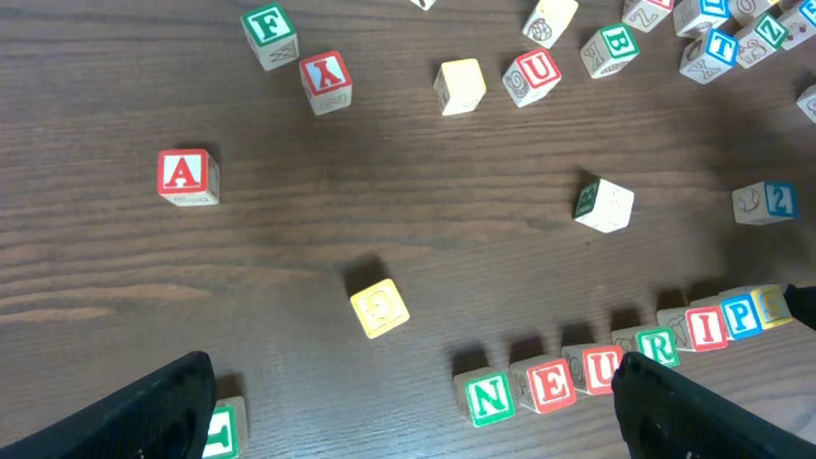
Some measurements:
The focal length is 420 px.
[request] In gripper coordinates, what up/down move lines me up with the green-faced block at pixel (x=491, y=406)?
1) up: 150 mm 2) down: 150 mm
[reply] 2) down: 150 mm
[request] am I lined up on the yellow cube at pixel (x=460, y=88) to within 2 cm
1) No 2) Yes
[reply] 1) No
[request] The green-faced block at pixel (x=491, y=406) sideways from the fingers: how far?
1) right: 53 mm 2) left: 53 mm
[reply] 1) right: 53 mm
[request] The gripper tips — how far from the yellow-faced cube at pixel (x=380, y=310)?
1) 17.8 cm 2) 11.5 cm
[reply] 1) 17.8 cm
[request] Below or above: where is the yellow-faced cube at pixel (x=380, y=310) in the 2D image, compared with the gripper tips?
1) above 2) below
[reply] 1) above
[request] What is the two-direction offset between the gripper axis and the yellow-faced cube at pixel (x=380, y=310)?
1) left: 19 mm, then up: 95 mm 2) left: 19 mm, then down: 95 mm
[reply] 2) left: 19 mm, then down: 95 mm
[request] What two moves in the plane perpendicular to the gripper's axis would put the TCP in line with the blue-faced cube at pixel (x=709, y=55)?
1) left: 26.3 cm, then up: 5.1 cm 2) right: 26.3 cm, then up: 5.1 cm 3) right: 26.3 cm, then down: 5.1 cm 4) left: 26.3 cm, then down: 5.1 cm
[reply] 2) right: 26.3 cm, then up: 5.1 cm
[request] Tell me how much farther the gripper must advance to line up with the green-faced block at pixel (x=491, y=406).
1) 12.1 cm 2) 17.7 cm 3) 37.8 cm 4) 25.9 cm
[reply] 1) 12.1 cm
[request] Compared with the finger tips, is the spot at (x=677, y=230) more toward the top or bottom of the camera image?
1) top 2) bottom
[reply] 1) top
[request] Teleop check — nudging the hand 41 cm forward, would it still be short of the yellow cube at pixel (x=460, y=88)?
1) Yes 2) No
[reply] 2) No
